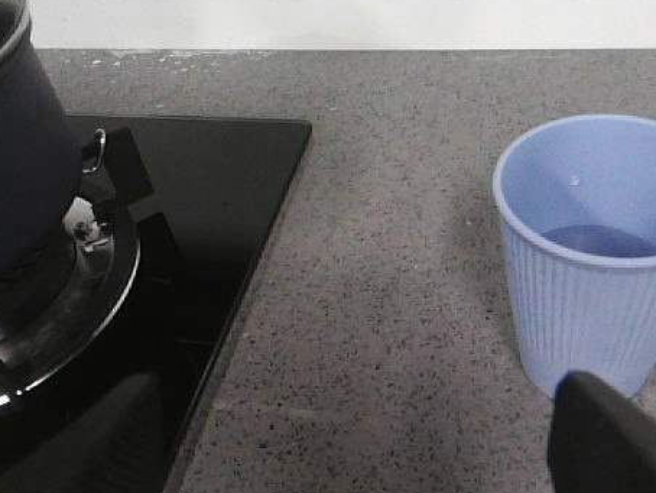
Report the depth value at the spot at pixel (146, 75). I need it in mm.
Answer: 558mm
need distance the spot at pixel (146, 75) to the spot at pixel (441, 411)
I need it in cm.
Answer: 37.0cm
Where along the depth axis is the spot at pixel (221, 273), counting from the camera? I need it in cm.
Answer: 38.8cm
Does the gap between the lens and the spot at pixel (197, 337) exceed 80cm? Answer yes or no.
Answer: no
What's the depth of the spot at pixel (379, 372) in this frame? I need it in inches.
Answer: 13.3in
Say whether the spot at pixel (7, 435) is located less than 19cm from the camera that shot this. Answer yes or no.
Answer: no
